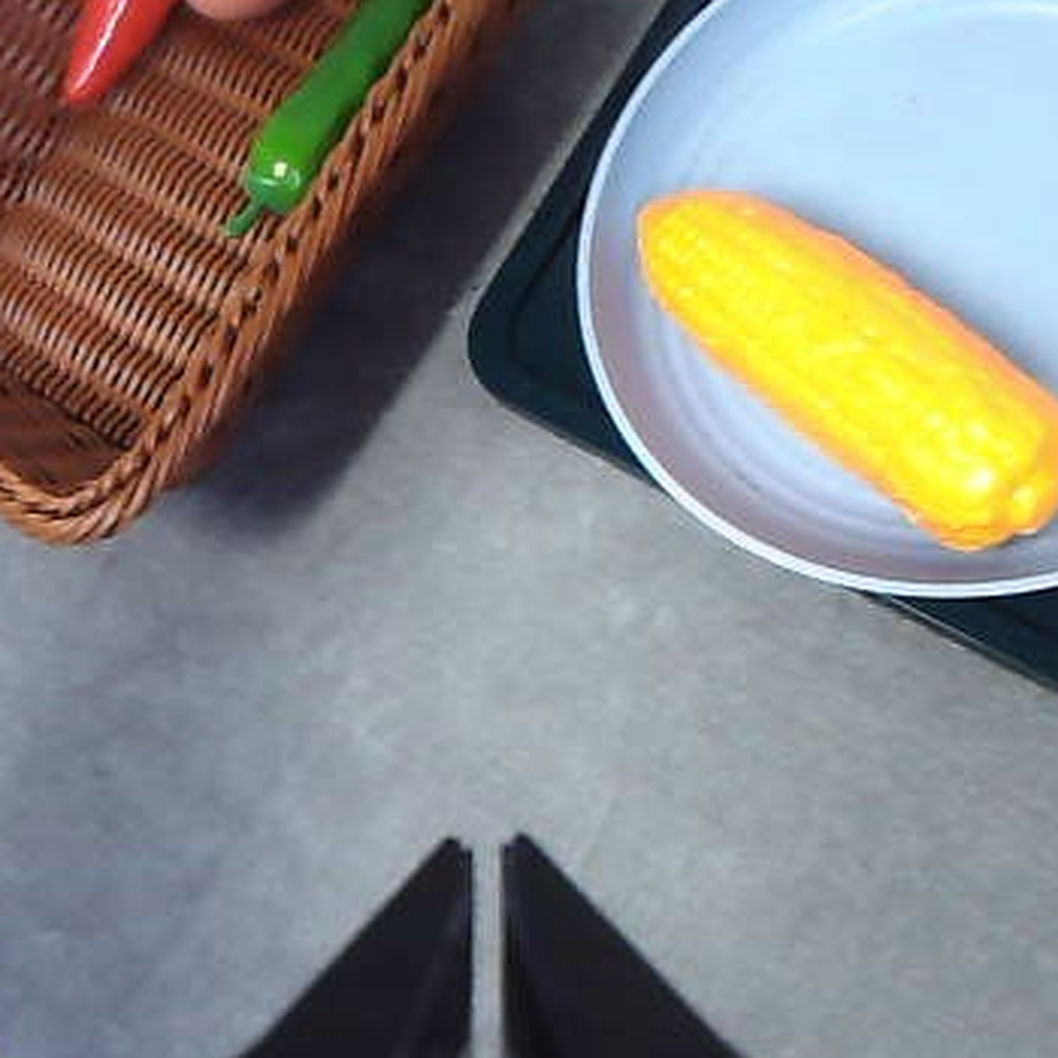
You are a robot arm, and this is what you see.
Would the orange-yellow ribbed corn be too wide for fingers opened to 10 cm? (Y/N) N
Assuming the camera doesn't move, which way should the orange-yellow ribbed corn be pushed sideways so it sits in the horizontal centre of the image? Left
